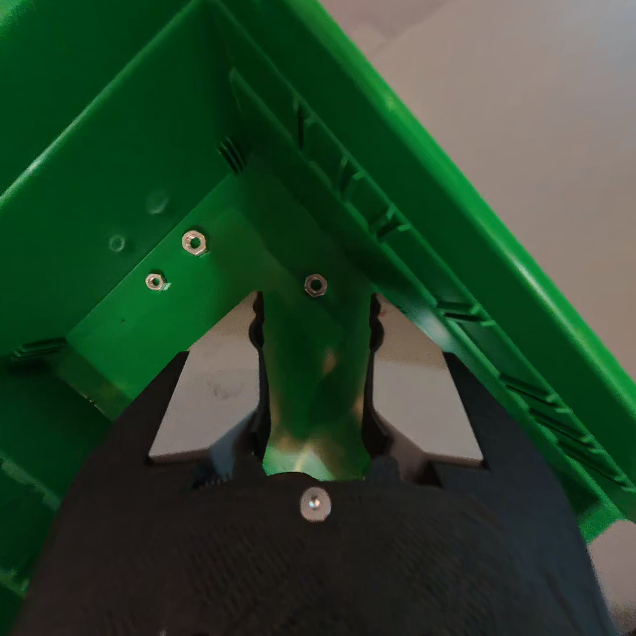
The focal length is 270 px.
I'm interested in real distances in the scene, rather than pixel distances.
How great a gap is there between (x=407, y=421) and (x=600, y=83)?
0.24m

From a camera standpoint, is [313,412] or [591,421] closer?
[591,421]

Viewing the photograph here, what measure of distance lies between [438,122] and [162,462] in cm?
21.2

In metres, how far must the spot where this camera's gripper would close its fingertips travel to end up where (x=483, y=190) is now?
0.12

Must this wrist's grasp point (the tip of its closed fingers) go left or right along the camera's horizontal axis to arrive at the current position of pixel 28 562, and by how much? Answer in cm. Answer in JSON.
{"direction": "left", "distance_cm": 11.6}

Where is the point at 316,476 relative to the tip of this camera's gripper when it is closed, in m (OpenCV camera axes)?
(0.000, 0.123, 0.029)

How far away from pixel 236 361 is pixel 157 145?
0.10 metres

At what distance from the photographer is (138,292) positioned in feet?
0.54

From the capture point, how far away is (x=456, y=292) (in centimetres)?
10.0

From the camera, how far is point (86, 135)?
8.9cm

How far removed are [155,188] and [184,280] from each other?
5.4 centimetres

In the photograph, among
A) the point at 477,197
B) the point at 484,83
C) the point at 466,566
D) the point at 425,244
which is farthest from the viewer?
the point at 484,83

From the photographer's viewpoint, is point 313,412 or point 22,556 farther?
point 313,412

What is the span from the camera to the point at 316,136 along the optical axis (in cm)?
9.4

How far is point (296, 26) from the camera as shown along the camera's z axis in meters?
0.07

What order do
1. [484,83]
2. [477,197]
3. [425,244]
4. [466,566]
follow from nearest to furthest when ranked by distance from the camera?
[466,566]
[477,197]
[425,244]
[484,83]

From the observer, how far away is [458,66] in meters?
0.16

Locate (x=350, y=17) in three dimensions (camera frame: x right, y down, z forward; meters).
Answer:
(0.019, -0.173, 0.154)

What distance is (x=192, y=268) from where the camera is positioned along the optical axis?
0.16m

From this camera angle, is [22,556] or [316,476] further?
[316,476]

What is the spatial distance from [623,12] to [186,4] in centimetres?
24.9

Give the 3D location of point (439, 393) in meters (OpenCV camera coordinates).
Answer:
(0.035, 0.022, 0.077)

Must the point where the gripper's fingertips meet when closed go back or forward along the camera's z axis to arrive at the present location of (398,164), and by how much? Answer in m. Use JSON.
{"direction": "back", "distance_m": 0.078}

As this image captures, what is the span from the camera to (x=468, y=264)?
8.3cm

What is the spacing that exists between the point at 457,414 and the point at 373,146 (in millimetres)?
78

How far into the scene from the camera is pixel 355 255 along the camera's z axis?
0.15m

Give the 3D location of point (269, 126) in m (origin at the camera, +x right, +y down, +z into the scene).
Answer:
(-0.021, -0.083, 0.115)
